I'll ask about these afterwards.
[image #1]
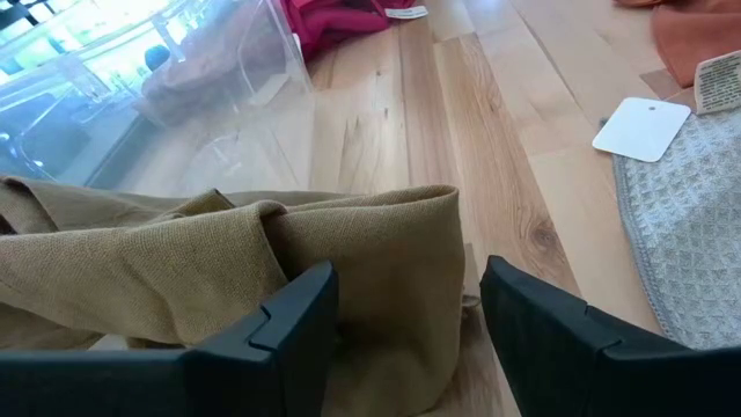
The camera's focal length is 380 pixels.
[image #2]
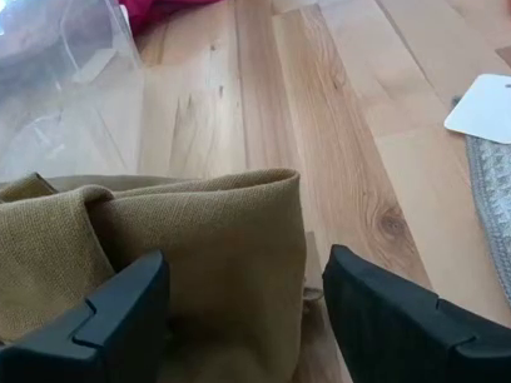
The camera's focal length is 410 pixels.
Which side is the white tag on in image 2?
right
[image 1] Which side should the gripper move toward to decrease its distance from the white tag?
right
